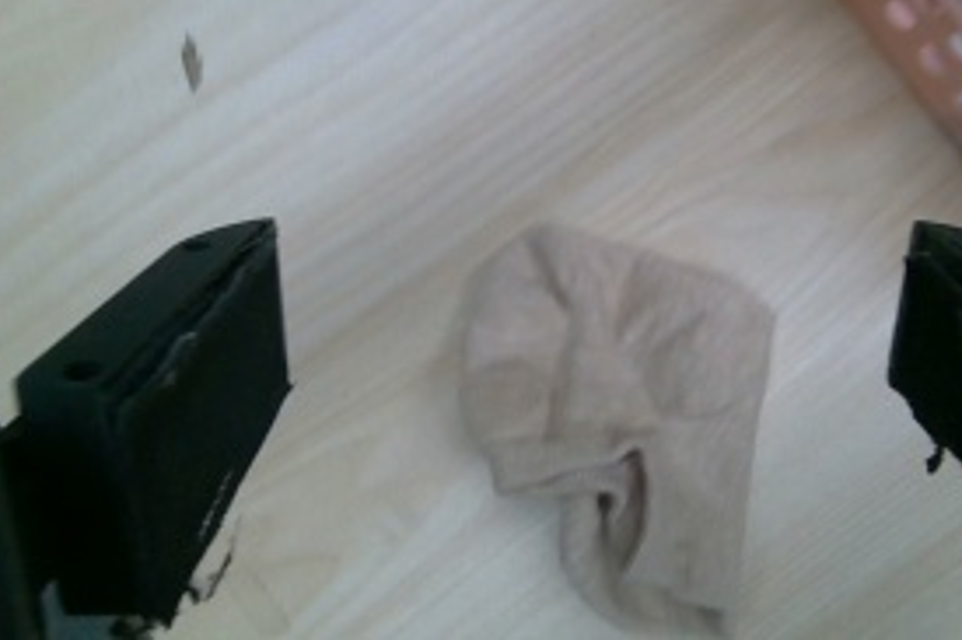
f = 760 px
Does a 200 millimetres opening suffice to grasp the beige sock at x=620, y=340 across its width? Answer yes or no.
yes
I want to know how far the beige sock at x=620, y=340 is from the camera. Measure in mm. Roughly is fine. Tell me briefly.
That's 225 millimetres.
